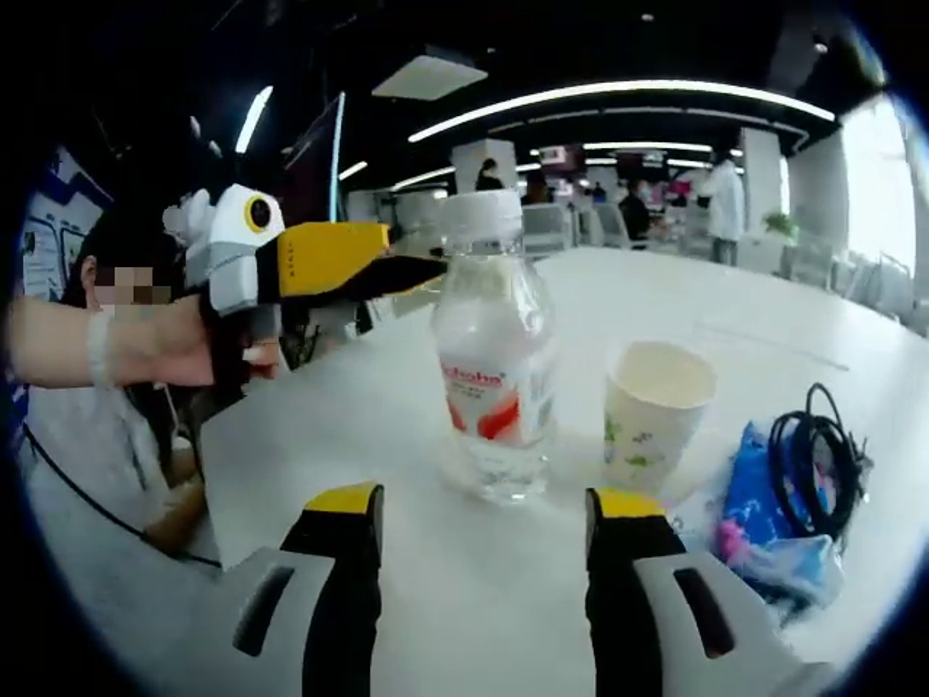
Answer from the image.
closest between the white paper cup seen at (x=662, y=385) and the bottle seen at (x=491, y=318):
bottle
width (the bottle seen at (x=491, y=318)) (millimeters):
50
